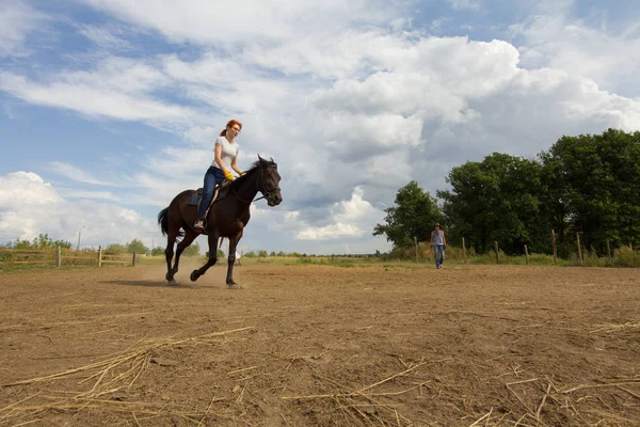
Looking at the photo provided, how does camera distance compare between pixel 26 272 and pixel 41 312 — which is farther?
pixel 26 272

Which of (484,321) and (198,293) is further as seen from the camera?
(198,293)

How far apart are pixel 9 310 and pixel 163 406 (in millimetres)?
4464

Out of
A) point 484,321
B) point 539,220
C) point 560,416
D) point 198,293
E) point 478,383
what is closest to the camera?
point 560,416

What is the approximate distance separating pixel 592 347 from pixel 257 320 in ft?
9.36

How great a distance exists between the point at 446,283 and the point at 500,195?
3940 cm

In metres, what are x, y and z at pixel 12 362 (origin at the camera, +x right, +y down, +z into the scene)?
(-2.16, 1.04, 2.79)

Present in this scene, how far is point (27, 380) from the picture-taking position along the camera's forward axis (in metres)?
2.38

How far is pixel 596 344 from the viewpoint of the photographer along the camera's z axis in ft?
9.53

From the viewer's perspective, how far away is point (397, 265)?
2439cm

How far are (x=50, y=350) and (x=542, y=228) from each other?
46.4 metres

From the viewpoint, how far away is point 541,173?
1699 inches

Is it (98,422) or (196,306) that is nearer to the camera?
(98,422)

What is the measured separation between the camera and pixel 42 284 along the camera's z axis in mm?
9352

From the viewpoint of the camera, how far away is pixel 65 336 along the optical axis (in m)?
3.53

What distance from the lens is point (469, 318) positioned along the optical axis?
386cm

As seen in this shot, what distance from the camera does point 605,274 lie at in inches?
471

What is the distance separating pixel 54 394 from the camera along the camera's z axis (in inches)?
86.4

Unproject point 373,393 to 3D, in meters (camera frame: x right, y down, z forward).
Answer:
(0.29, 0.97, 2.14)

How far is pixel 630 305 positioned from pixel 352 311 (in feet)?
10.8

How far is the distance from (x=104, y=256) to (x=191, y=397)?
27.9 metres

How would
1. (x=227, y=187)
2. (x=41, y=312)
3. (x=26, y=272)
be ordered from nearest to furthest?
(x=41, y=312) → (x=227, y=187) → (x=26, y=272)

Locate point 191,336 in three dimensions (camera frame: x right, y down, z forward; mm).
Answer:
(-1078, 1034, 3340)
